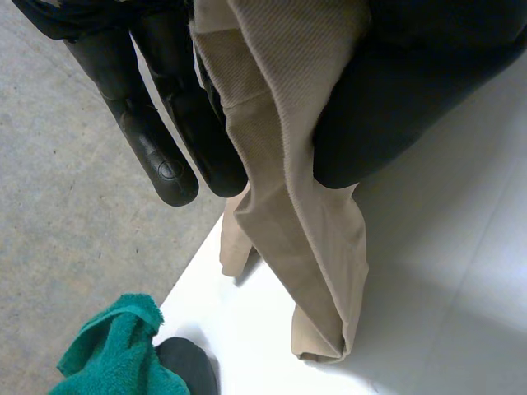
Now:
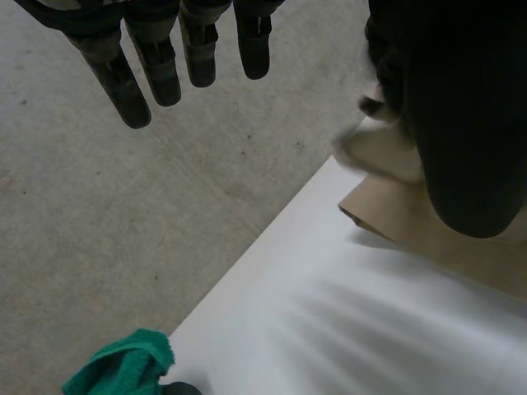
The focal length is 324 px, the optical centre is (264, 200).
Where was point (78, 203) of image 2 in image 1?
[39, 186]
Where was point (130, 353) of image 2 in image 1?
[116, 318]
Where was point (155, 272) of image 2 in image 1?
[135, 245]
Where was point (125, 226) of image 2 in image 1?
[95, 203]
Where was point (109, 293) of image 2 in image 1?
[92, 272]
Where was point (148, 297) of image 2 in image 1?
[133, 270]
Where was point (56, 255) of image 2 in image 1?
[26, 243]
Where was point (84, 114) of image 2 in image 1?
[25, 90]
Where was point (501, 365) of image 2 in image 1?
[471, 257]
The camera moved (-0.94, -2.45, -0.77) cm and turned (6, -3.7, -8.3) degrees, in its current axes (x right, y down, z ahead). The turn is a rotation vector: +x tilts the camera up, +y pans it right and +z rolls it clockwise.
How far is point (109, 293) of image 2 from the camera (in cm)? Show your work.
Match in image 1: (92, 272)
Lens distortion: small
Corrected for the turn = (92, 272) rotated by (-6, 3.7, 8.3) degrees = (103, 281)
Shift in y = 281 - 293 = -12 px
Pixels from centre = 281 - 200 = 81 px
Depth = (focal length × move down - pixels from centre × move ahead) / shift = (324 × (-2.45) - 81 × (-0.77)) / (-12) = (-793.8 - (-62.37)) / (-12) = -731.43 / (-12) = 61.0 cm
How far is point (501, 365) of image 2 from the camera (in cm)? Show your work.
Match in image 1: (471, 257)
Lens distortion: small
Corrected for the turn = (471, 257) rotated by (-6, 3.7, 8.3) degrees = (495, 330)
Shift in y = 330 - 365 = -35 px
Pixels from centre = 330 - 200 = 130 px
Depth = (focal length × move down - pixels from centre × move ahead) / shift = (324 × (-2.45) - 130 × (-0.77)) / (-35) = (-793.8 - (-100.1)) / (-35) = -693.7 / (-35) = 19.8 cm
